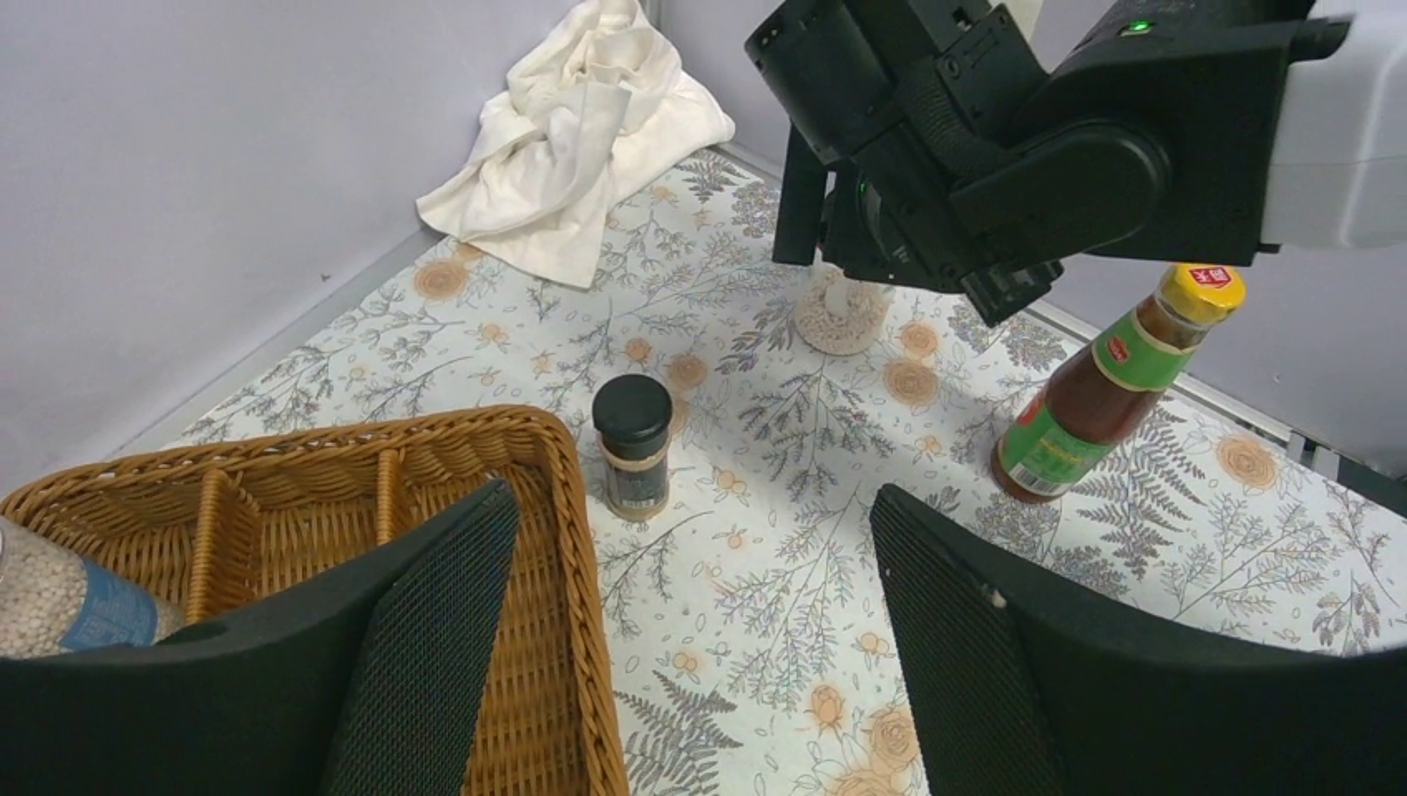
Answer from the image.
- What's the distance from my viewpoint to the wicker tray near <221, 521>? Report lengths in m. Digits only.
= 0.369
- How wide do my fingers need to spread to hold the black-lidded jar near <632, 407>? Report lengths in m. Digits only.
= 0.034
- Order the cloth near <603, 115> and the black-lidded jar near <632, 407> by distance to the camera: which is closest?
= black-lidded jar
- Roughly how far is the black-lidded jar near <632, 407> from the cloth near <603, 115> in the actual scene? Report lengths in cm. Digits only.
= 25.2
